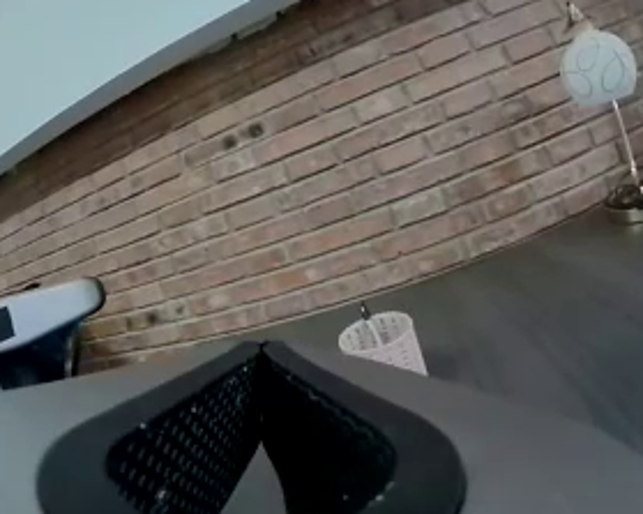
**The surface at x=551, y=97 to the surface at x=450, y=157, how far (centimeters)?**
Straight line: 26.9 centimeters.

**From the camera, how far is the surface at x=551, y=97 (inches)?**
That's 25.5 inches.

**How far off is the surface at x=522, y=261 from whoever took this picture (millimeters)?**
Close to 638 millimeters.

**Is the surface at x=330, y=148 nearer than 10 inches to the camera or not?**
nope

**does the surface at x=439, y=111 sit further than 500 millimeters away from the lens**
yep

